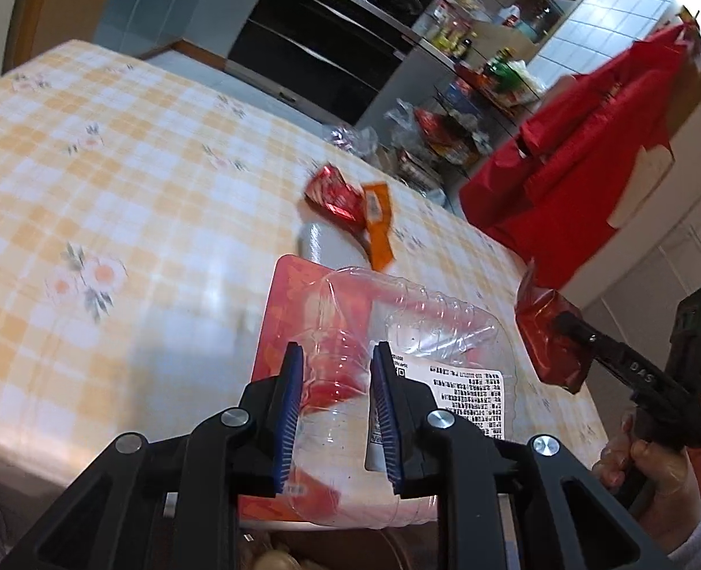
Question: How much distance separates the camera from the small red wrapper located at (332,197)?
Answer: 44.5 cm.

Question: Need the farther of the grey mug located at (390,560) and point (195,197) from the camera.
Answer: I can't find the grey mug in this picture.

